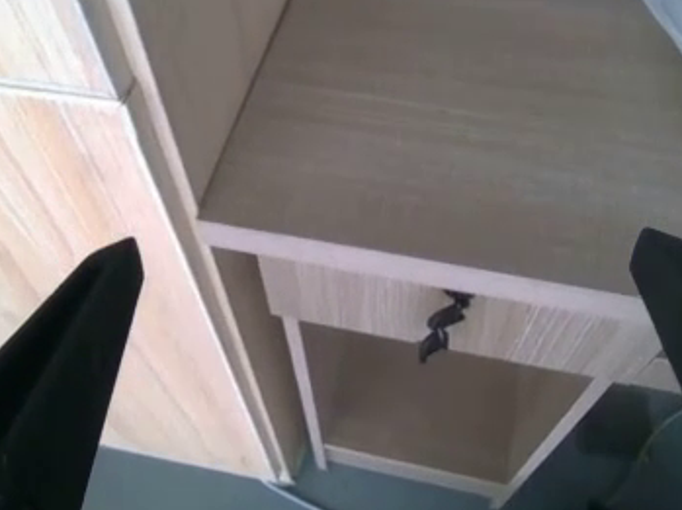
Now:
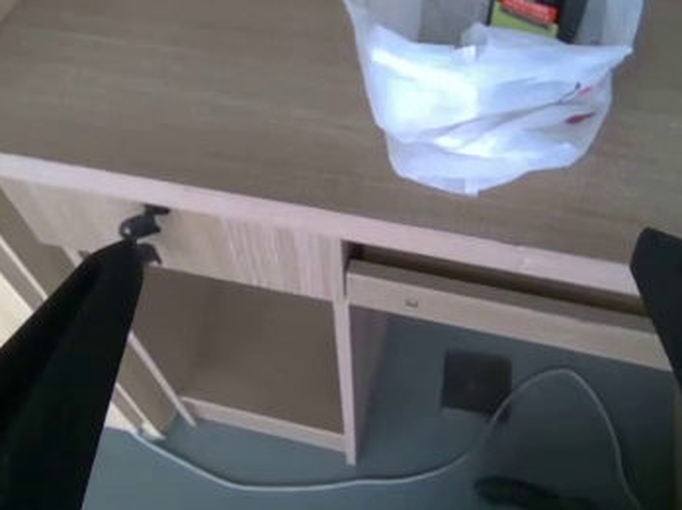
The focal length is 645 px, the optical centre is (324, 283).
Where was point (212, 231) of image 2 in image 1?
[513, 316]
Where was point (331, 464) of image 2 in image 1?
[474, 509]
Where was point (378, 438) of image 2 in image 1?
hidden
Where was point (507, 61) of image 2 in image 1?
out of view
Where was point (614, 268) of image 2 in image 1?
out of view
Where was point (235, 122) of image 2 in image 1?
[568, 201]
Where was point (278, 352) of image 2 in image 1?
[420, 394]
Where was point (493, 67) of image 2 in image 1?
out of view
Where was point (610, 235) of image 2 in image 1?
out of view
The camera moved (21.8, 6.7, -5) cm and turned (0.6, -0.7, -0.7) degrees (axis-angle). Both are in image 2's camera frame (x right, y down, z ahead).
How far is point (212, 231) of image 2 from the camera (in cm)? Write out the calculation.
Match in image 1: (513, 316)
Lens distortion: small
With the camera's turn undone = (513, 316) rotated by (-0.6, 0.7, 0.7) degrees = (521, 325)
Parallax in x = 521 - 212 = 309 px
Pixels from centre = 521 - 324 = 197 px
Depth = (focal length * move right - pixels from centre * move ahead) / parallax = (645 * 21.8 - 197 * (-5)) / 309 = (14061 - (-985)) / 309 = 15046 / 309 = 48.7 cm
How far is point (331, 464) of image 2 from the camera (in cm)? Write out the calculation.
Match in image 1: (474, 509)
Lens distortion: small
With the camera's turn undone = (474, 509) rotated by (-0.6, 0.7, 0.7) degrees = (480, 519)
Parallax in x = 480 - 331 = 149 px
Pixels from centre = 480 - 324 = 156 px
Depth = (focal length * move right - pixels from centre * move ahead) / parallax = (645 * 21.8 - 156 * (-5)) / 149 = (14061 - (-780)) / 149 = 14841 / 149 = 99.6 cm
